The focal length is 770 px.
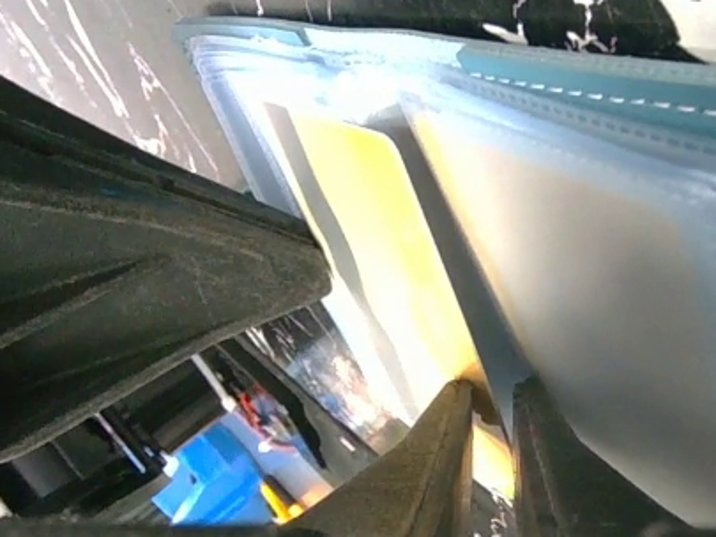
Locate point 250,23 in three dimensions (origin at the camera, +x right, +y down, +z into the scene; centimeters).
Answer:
(-1.9, -4.6, 15.1)

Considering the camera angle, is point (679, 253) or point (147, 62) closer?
point (679, 253)

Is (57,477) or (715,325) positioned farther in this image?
(57,477)

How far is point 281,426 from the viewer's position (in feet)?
1.582

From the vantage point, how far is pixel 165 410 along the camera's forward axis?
47.5cm

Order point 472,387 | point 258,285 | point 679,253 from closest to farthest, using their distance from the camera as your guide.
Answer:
point 679,253 → point 472,387 → point 258,285

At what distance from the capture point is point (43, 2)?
0.939ft

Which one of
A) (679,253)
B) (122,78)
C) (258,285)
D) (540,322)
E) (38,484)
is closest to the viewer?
(679,253)

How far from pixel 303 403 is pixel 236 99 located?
0.280 meters

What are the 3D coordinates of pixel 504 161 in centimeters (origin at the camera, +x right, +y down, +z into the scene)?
(1.9, -1.4, 9.6)

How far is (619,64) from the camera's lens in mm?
77

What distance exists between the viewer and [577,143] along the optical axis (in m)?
0.082

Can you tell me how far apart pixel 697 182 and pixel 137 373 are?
5.06 inches

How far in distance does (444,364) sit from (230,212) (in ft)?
0.174

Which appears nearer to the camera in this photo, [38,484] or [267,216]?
[267,216]

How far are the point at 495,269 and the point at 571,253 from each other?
2.4 centimetres

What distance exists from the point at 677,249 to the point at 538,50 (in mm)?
30

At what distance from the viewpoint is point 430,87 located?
105 millimetres

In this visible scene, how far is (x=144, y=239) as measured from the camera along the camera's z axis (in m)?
0.155

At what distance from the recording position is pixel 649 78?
0.073 metres

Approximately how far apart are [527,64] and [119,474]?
0.415m

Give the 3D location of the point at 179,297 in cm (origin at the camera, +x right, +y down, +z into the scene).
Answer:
(-3.5, 0.6, 16.5)

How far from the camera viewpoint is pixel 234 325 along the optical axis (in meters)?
0.172
